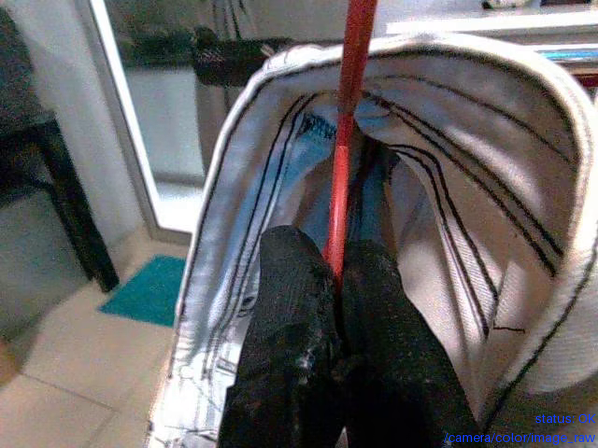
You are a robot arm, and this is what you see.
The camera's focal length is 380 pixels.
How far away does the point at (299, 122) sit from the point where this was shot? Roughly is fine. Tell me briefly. From where the picture was taken, the point at (299, 122) is about 135mm away.
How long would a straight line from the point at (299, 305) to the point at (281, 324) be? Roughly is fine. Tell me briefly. The distance from the point at (299, 305) to the point at (281, 324) is 5mm.
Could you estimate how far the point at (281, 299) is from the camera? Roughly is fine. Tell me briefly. The estimated depth of the point at (281, 299) from the camera is 65mm.
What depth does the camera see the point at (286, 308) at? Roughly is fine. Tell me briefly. In camera coordinates, the point at (286, 308) has a depth of 63mm.
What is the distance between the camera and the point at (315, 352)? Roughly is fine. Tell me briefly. In this image, the depth of the point at (315, 352) is roughly 58mm.
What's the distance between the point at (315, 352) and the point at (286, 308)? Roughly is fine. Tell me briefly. The straight-line distance between the point at (315, 352) and the point at (286, 308) is 9mm.
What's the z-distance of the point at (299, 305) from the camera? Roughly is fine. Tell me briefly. The range from the camera to the point at (299, 305) is 64mm.
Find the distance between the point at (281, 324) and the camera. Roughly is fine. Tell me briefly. Along the camera's viewing axis, the point at (281, 324) is 61mm out.
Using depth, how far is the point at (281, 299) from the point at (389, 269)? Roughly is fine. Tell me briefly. The distance of the point at (281, 299) from the point at (389, 269) is about 24mm.
